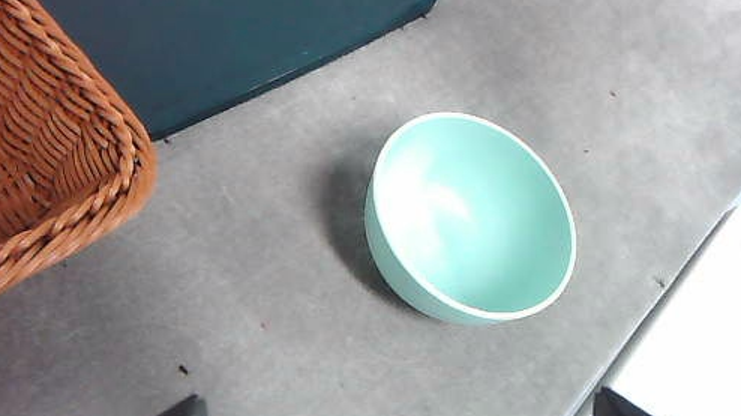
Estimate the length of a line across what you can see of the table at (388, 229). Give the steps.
Real span: about 25.9 cm
Edges: (256, 99), (574, 411)
Span in the image = sqrt((574 - 256)^2 + (411 - 99)^2) = 445 px
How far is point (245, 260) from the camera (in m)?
0.350
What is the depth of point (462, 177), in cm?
41.6
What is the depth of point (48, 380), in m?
0.289
